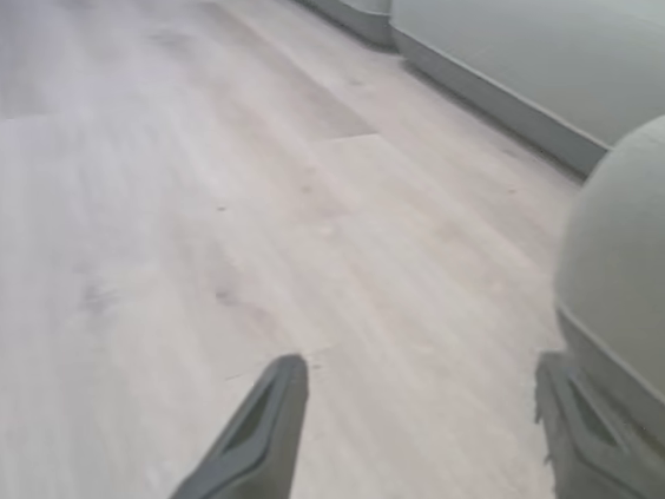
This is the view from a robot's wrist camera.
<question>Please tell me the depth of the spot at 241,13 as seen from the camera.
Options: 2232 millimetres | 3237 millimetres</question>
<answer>2232 millimetres</answer>
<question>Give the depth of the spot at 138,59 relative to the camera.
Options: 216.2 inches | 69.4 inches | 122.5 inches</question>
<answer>69.4 inches</answer>
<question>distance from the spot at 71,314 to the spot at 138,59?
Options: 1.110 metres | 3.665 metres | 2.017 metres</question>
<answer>1.110 metres</answer>
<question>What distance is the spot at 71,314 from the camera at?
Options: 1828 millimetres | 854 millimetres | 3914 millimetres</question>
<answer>854 millimetres</answer>
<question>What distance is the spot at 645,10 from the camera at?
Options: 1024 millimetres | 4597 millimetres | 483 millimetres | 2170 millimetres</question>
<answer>1024 millimetres</answer>
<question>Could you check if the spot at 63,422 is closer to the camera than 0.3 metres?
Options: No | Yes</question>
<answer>No</answer>
